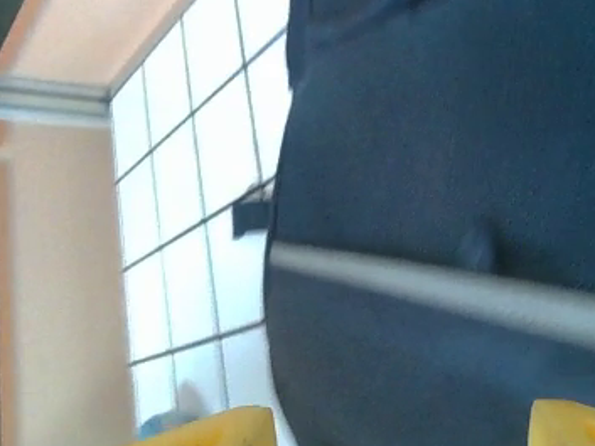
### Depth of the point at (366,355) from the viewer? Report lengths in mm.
244 millimetres

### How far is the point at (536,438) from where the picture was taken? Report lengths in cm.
8.4 centimetres

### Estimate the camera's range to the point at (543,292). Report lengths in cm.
17.6 centimetres

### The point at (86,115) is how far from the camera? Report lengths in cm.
84.9 centimetres

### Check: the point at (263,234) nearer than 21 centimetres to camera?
nope

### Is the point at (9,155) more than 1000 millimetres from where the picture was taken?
nope

